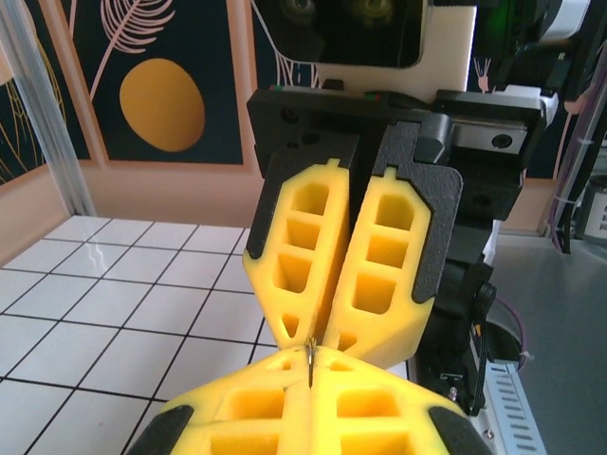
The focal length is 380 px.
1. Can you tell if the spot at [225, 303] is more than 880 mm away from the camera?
no
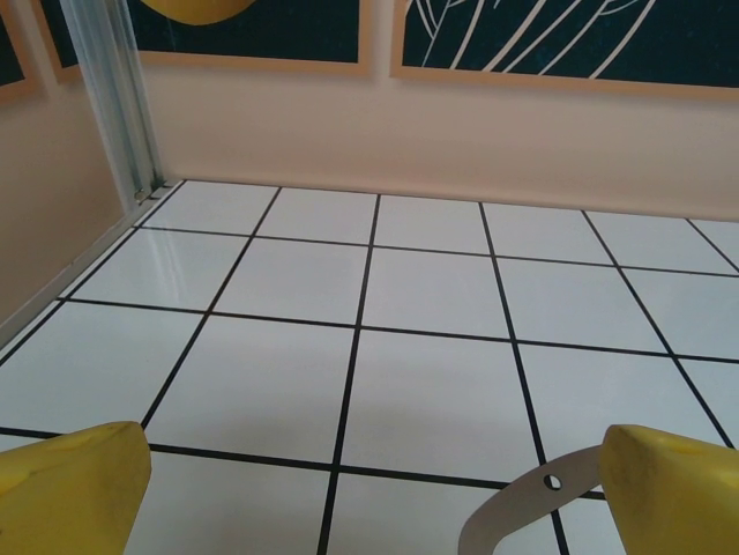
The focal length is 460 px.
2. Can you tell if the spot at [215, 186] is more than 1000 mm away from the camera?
no
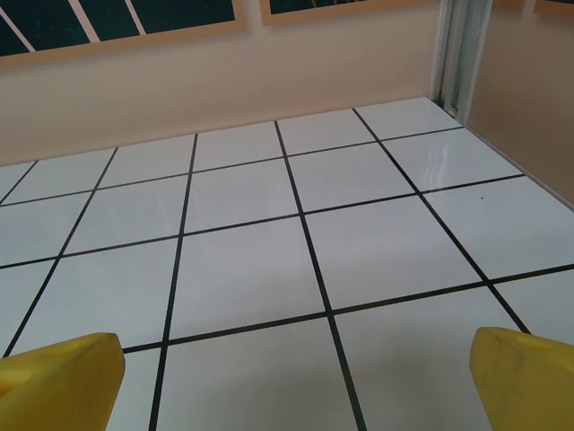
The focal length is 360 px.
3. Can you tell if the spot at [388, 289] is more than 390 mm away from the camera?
no
